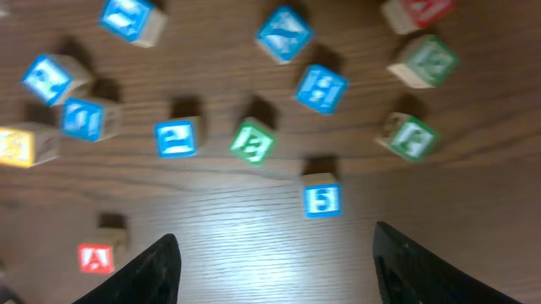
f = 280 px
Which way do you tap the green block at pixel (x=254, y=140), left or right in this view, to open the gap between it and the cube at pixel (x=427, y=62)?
Left.
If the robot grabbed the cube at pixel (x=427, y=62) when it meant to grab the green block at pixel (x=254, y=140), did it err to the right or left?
Right.
